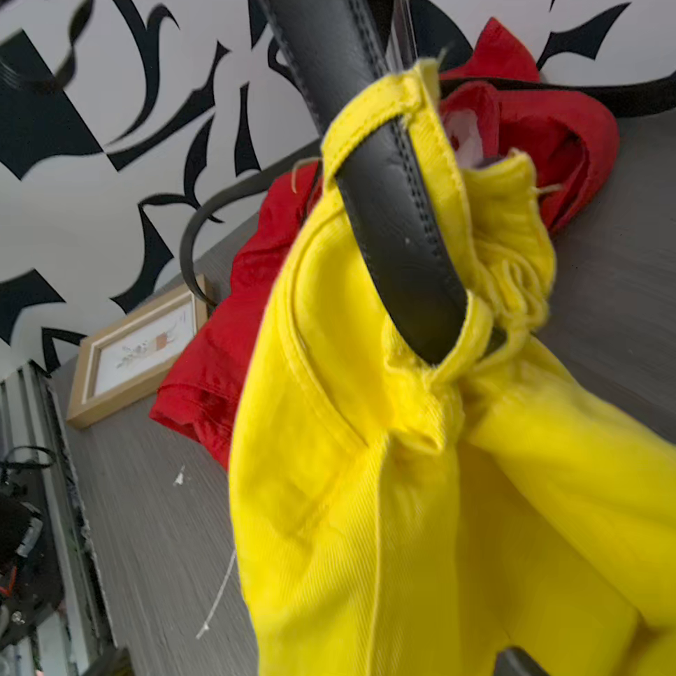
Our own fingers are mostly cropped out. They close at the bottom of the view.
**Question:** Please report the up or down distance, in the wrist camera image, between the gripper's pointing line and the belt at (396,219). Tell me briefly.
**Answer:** Approximately 71 millimetres up.

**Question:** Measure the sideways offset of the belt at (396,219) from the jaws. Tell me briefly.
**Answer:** 21 millimetres right to line up with the belt at (396,219).

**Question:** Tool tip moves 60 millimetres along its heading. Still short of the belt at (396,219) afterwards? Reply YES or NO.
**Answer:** YES.

